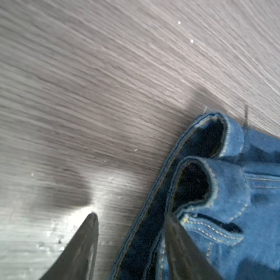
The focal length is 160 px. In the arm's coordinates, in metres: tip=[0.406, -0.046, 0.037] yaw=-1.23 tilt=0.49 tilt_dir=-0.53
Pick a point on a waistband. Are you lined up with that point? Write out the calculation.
Waistband: at (227, 184)
Where the gripper would land: (116, 206)
Gap right in the image: about 0.064 m
Gap up in the image: about 0.020 m
Image right, in the arm's axes = (cos(yaw), sin(yaw)) = (cos(-1.23), sin(-1.23)) = (0.334, -0.942)
Image up, in the arm's axes = (-sin(yaw), cos(yaw)) = (0.942, 0.334)
Move = gap right * image right + gap up * image up = 0.064 * (0.334, -0.942) + 0.020 * (0.942, 0.334) = (0.040, -0.054) m
Target = tip + move = (0.406, -0.046) + (0.040, -0.054) = (0.446, -0.100) m
Length of the move = sqrt(0.040^2 + (-0.054)^2) = 0.067 m
Lined up (within 0.02 m)? 0.067 >= 0.02, so no
